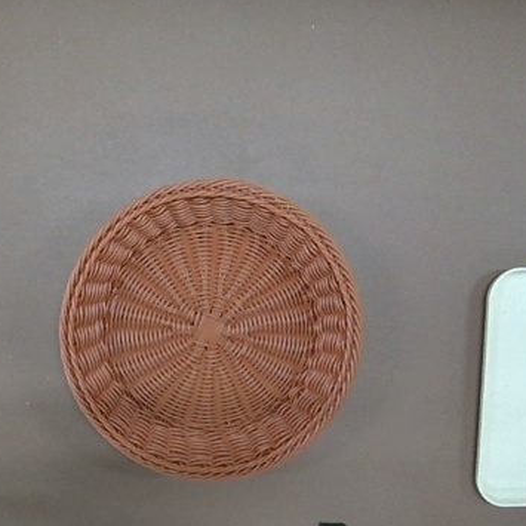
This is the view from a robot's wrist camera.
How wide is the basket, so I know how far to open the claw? 29.2cm.
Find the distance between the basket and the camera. 59.6cm.
